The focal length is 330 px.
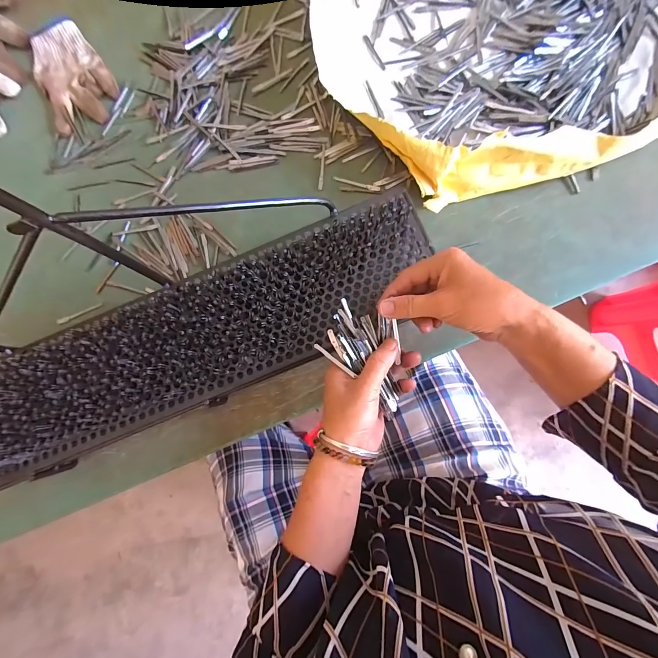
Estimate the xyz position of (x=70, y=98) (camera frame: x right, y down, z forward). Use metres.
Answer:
(-0.400, -0.356, 0.507)

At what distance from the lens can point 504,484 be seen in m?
0.416

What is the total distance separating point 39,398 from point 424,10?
2.394 ft

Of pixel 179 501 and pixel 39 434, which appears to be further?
pixel 179 501

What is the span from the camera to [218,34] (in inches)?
20.04

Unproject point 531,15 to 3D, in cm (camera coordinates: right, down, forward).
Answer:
(29.3, -45.3, 47.5)

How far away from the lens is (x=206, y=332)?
365 mm

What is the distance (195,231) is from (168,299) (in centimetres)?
14.1

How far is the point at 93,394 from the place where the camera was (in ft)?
1.180

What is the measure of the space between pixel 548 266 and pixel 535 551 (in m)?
0.338

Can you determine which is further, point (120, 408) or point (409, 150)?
point (409, 150)

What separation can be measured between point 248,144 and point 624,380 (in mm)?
515

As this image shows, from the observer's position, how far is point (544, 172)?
413 millimetres

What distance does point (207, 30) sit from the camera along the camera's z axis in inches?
20.18

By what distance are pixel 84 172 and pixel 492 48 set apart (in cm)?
62.8

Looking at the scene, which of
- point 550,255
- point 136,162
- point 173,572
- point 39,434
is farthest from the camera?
point 173,572

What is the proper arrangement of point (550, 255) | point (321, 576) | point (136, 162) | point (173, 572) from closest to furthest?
point (321, 576), point (550, 255), point (136, 162), point (173, 572)

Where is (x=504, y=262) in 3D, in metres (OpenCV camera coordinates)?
(0.228, -0.087, 0.427)

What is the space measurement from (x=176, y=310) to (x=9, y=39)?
590mm

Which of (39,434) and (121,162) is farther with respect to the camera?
(121,162)

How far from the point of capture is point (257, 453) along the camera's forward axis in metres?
0.481

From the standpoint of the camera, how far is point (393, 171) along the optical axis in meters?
0.454

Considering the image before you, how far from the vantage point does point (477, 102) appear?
0.446 m
